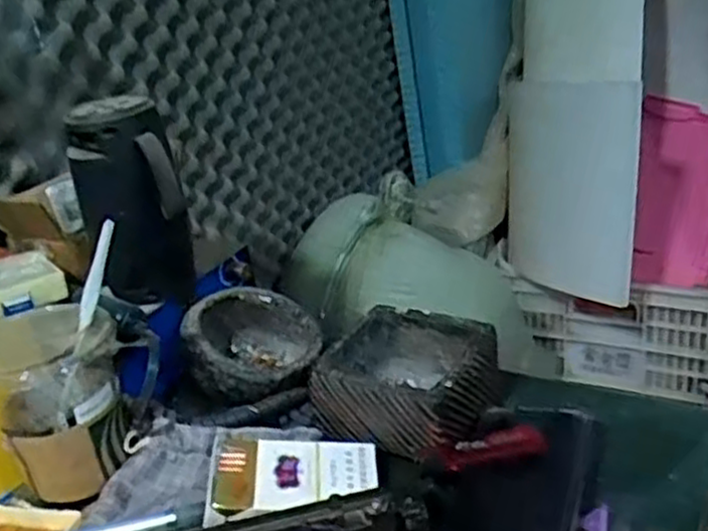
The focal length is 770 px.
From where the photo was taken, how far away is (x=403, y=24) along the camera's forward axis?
1.170m

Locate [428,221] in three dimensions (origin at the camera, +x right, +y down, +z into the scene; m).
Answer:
(0.129, -0.075, 1.326)

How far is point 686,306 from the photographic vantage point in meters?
1.167

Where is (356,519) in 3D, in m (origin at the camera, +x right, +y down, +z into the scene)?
(0.002, 0.145, 0.444)

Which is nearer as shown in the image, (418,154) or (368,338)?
(368,338)

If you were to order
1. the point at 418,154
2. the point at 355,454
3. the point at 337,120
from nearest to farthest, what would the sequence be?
the point at 355,454
the point at 337,120
the point at 418,154

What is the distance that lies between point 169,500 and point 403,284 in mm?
529

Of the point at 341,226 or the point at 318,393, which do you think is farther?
the point at 341,226

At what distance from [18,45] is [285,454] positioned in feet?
1.429

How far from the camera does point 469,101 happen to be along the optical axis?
1.230 metres

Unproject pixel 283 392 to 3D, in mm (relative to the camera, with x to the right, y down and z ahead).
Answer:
(-52, 94, 577)

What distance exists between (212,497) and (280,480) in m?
0.042

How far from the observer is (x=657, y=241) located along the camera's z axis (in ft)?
4.217

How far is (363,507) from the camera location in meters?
0.451

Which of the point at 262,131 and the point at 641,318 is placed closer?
the point at 262,131

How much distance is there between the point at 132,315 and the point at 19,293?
0.285 ft

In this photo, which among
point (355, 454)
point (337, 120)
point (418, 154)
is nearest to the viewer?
point (355, 454)

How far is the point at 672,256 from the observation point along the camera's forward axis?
4.241 feet

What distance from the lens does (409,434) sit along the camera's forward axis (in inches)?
20.11

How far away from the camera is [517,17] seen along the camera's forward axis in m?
1.260

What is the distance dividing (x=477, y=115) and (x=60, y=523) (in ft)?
3.006

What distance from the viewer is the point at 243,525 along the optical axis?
1.506 ft

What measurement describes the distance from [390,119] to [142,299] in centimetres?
72.7
